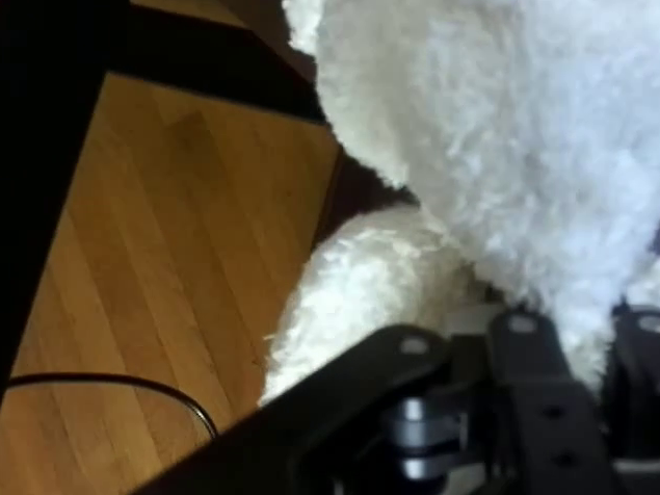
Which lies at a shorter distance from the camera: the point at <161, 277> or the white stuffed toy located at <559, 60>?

The white stuffed toy located at <559, 60>, it seems.

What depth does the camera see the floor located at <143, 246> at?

I'd say 106.6 cm.

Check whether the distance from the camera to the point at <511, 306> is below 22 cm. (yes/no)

Yes.

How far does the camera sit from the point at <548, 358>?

11.4 cm or so.

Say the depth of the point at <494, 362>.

Maybe 11.4 cm.

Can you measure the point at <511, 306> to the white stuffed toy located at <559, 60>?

It's about 4.4 cm.

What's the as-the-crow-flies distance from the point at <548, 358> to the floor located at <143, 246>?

Approximately 99.3 cm.

